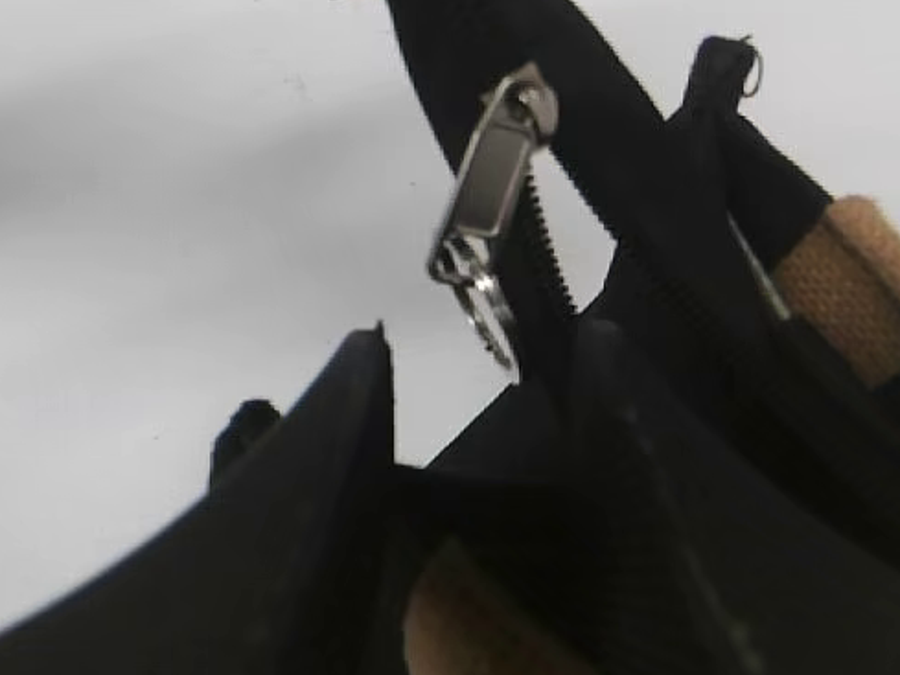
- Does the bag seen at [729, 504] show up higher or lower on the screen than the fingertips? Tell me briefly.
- In the camera image, the bag seen at [729, 504] appears lower than the fingertips.
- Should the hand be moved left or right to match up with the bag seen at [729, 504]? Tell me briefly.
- right
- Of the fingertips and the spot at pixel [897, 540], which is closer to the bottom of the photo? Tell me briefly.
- The spot at pixel [897, 540] is closer to the bottom edge than the fingertips.
